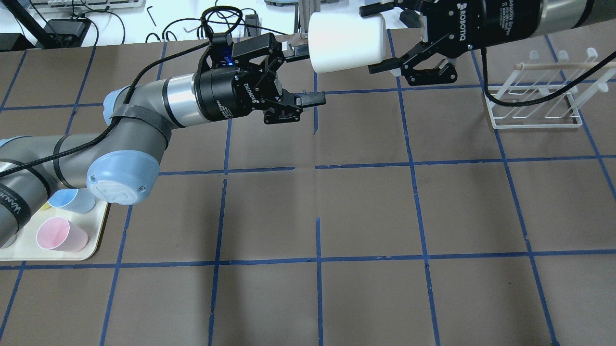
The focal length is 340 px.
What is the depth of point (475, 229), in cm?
79.7
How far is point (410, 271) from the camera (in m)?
0.766
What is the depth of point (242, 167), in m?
0.900
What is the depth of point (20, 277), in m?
0.803
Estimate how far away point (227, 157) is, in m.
0.910
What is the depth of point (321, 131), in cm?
93.1
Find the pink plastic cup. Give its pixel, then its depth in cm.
(56, 233), 80.7 cm
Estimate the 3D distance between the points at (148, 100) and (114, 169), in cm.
12.4
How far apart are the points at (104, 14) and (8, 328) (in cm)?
110.3
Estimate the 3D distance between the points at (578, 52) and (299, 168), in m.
0.888
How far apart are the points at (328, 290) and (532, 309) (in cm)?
43.8
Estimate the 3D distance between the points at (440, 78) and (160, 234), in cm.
72.6
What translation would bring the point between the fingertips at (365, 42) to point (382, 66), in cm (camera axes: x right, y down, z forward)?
2.1, 2.8, 0.4
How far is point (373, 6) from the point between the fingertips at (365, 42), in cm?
4.0
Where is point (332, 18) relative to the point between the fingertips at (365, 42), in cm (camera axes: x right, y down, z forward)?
-4.1, -2.4, -0.8
